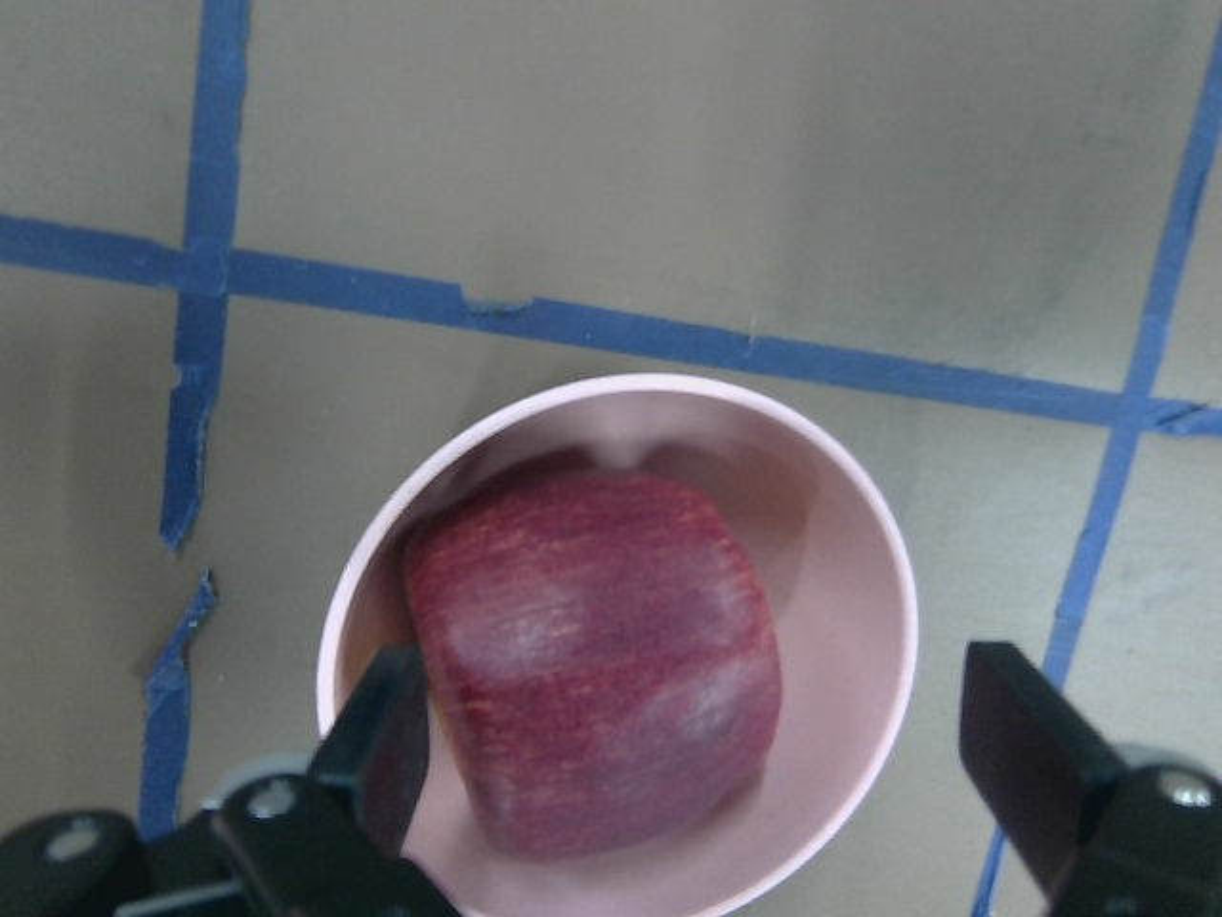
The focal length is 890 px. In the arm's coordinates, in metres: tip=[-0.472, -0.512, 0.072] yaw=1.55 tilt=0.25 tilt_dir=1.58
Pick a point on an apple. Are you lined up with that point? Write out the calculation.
Apple: pixel (592, 619)
Going straight down, the gripper lands at: (668, 640)
Gap right in the picture: about -0.014 m
Gap up in the picture: about 0.006 m
Picture right, in the arm's axes = (cos(yaw), sin(yaw)) = (cos(1.55), sin(1.55)) = (0.021, 1.000)
Picture up, in the arm's axes = (-sin(yaw), cos(yaw)) = (-1.000, 0.021)
Move = gap right * picture right + gap up * picture up = -0.014 * (0.021, 1.000) + 0.006 * (-1.000, 0.021) = (-0.006, -0.014) m
Target = tip + move = (-0.472, -0.512) + (-0.006, -0.014) = (-0.478, -0.526) m
Distance to move = sqrt((-0.006)^2 + (-0.014)^2) = 0.015 m
Lined up (within 0.02 m)? 0.015 < 0.02, so yes
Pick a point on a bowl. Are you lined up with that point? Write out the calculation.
Bowl: pixel (808, 514)
Going straight down, the gripper lands at: (668, 640)
Gap right in the picture: about 0.044 m
Gap up in the picture: about 0.014 m
Picture right, in the arm's axes = (cos(yaw), sin(yaw)) = (cos(1.55), sin(1.55)) = (0.021, 1.000)
Picture up, in the arm's axes = (-sin(yaw), cos(yaw)) = (-1.000, 0.021)
Move = gap right * picture right + gap up * picture up = 0.044 * (0.021, 1.000) + 0.014 * (-1.000, 0.021) = (-0.013, 0.044) m
Target = tip + move = (-0.472, -0.512) + (-0.013, 0.044) = (-0.485, -0.468) m
Distance to move = sqrt((-0.013)^2 + 0.044^2) = 0.046 m
Lined up (within 0.02 m)? 0.046 >= 0.02, so no
